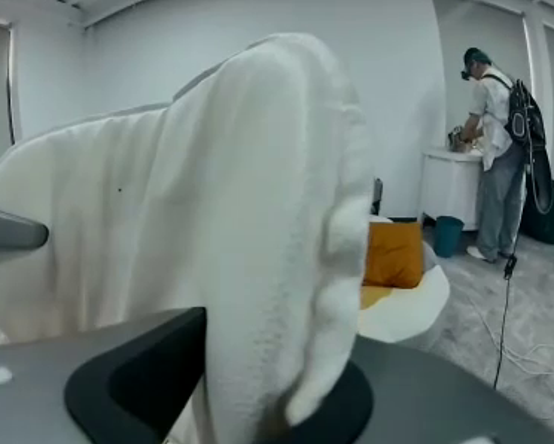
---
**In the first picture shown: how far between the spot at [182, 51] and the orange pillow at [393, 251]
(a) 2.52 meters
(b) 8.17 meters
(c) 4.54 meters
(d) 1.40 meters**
(a)

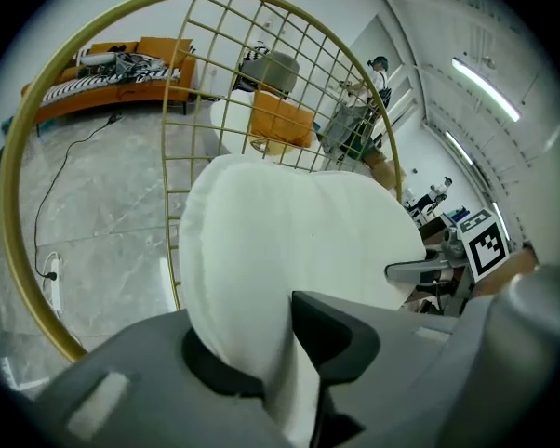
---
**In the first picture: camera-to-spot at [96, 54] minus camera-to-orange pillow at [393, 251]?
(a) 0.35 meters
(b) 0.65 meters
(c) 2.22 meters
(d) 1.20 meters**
(b)

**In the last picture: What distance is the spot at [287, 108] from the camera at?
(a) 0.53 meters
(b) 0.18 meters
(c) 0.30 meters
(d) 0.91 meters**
(d)

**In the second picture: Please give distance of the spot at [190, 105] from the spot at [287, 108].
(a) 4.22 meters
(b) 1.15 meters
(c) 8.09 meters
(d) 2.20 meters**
(b)

